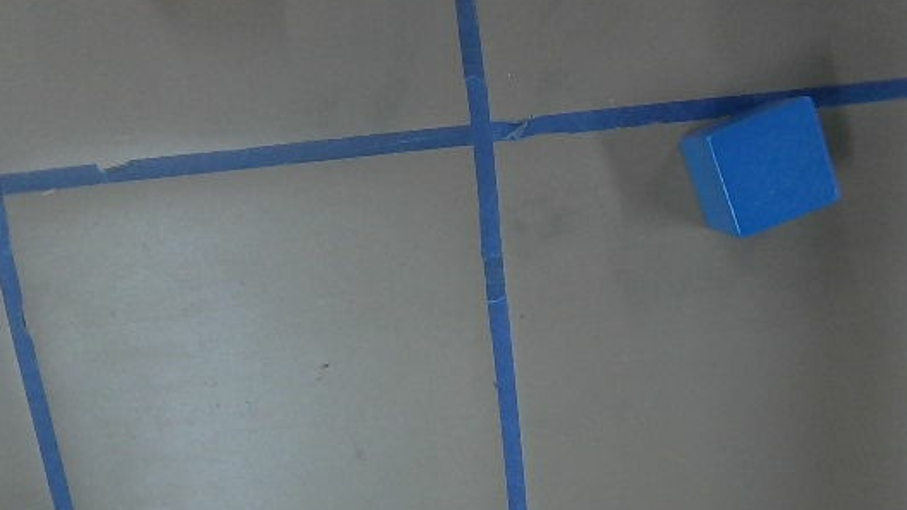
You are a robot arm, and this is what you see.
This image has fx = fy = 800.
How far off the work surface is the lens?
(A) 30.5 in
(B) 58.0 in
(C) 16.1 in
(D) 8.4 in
C
